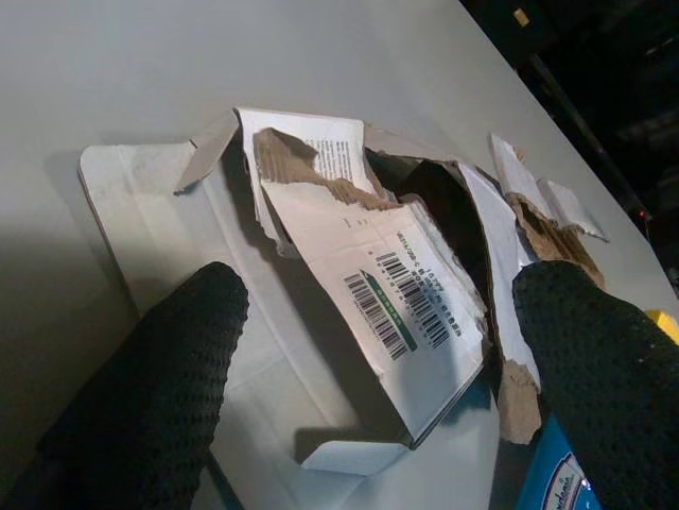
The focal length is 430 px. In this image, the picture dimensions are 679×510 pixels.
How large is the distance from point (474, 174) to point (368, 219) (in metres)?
0.054

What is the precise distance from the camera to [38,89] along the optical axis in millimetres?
105

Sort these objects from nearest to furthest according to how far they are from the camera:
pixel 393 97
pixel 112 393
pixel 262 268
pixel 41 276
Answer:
1. pixel 112 393
2. pixel 41 276
3. pixel 262 268
4. pixel 393 97

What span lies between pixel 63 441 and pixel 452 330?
105mm

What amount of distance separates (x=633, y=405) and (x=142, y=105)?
0.441 feet

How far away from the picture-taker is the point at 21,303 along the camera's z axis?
8.2cm

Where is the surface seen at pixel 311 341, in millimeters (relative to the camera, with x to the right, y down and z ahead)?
(-9, 24, 118)

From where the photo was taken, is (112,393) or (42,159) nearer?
(112,393)

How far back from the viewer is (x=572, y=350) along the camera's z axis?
0.251ft

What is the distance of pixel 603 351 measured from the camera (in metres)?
0.070

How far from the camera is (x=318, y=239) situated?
121mm

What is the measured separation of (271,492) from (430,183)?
131mm

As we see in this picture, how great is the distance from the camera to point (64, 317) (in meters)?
0.086

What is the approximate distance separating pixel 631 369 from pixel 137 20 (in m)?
0.161

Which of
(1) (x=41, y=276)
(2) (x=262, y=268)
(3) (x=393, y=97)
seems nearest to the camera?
(1) (x=41, y=276)

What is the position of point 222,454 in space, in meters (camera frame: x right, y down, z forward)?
(-0.025, 0.041, 0.089)

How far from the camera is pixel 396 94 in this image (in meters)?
0.262

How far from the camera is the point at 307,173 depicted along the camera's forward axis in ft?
0.441

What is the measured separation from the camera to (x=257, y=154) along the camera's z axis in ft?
0.396

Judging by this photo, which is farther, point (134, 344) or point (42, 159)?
point (42, 159)

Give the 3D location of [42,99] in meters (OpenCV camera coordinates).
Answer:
(-0.073, -0.038, 0.105)

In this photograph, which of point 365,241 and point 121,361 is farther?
point 365,241
